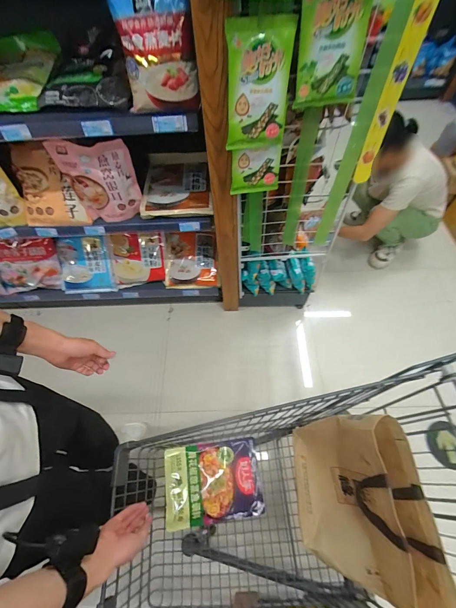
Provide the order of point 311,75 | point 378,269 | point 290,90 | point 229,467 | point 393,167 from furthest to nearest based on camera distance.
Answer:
point 378,269, point 393,167, point 229,467, point 290,90, point 311,75

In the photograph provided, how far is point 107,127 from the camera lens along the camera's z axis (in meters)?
0.816

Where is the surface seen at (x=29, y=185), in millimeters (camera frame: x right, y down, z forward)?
(-790, -471, 1097)

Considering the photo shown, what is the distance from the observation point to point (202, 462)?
816 mm

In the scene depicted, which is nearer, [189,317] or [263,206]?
[263,206]

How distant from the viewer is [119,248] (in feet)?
4.717

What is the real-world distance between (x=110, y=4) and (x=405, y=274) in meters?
1.864

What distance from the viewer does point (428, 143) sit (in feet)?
6.666

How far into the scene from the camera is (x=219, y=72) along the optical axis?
1.966 feet

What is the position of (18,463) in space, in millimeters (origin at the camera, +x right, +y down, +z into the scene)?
(-351, 267, 463)

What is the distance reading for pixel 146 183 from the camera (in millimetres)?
1167

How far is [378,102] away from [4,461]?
1088 mm

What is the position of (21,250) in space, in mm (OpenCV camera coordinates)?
(-1057, -272, 1413)

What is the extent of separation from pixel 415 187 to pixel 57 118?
1.496 meters

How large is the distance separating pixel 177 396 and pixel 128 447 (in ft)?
2.334

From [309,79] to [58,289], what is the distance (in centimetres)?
150.8

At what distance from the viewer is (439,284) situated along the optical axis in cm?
172.0

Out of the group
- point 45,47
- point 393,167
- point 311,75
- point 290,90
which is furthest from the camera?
point 393,167

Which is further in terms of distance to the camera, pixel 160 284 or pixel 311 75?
pixel 160 284

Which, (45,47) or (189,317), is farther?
(189,317)

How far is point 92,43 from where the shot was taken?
3.106 feet

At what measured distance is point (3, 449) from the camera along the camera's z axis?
43.8cm

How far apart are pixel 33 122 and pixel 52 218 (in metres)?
0.401
